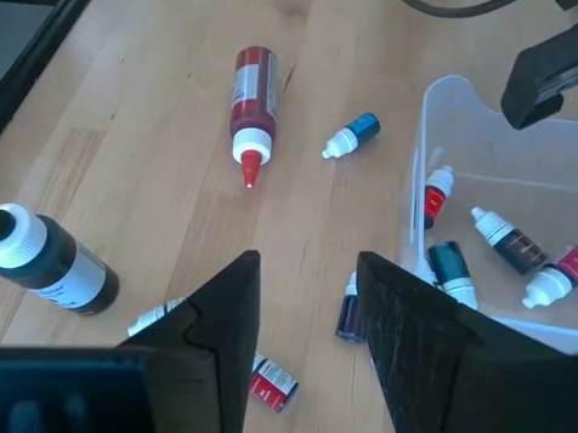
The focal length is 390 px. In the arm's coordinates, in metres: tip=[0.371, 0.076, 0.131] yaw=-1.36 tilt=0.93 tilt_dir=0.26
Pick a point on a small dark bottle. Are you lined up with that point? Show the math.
Small dark bottle: pixel (349, 324)
Going straight down, the gripper lands at: (304, 376)
Gap right in the picture ~ 0.027 m
Gap up in the picture ~ 0.025 m
Picture right, in the arm's axes = (cos(yaw), sin(yaw)) = (cos(-1.36), sin(-1.36)) = (0.209, -0.978)
Picture up, in the arm's axes = (-sin(yaw), cos(yaw)) = (0.978, 0.209)
Move = gap right * picture right + gap up * picture up = 0.027 * (0.209, -0.978) + 0.025 * (0.978, 0.209) = (0.030, -0.021) m
Goal = tip + move = (0.371, 0.076) + (0.030, -0.021) = (0.401, 0.055) m
Distance to move = sqrt(0.030**2 + (-0.021)**2) = 0.037 m
Lined up (within 0.02 m)? 0.037 >= 0.02, so no
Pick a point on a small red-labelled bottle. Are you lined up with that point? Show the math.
Small red-labelled bottle: pixel (254, 97)
Going straight down, the gripper lands at: (304, 376)
Gap right in the picture ~ -0.029 m
Gap up in the picture ~ 0.183 m
Picture right, in the arm's axes = (cos(yaw), sin(yaw)) = (cos(-1.36), sin(-1.36)) = (0.209, -0.978)
Picture up, in the arm's axes = (-sin(yaw), cos(yaw)) = (0.978, 0.209)
Move = gap right * picture right + gap up * picture up = -0.029 * (0.209, -0.978) + 0.183 * (0.978, 0.209) = (0.173, 0.067) m
Goal = tip + move = (0.371, 0.076) + (0.173, 0.067) = (0.544, 0.143) m
Distance to move = sqrt(0.173**2 + 0.067**2) = 0.186 m
Lined up (within 0.02 m)? 0.186 >= 0.02, so no
